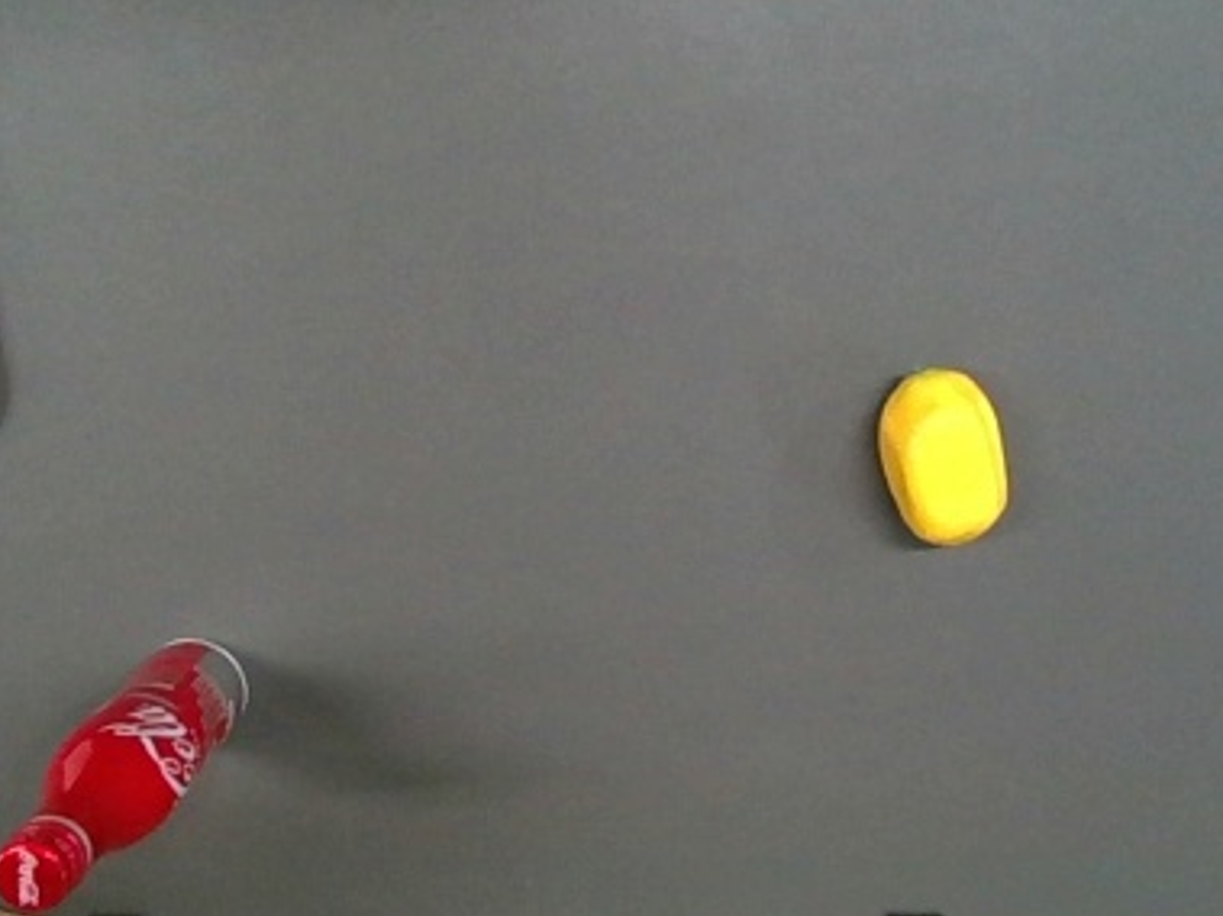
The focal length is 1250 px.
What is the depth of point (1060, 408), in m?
0.59
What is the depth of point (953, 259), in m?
0.57
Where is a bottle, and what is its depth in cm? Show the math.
Position in the image: (133, 762)
Opposite edges: (72, 733), (159, 820)
Span in pixels = sqrt((159 - 72)^2 + (820 - 733)^2) = 123 px
Actual span: about 5.1 cm
Distance = focal length * actual span / span in pixels = 1250 * 5.1 / 123 = 51.8 cm
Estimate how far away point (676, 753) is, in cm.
61.8
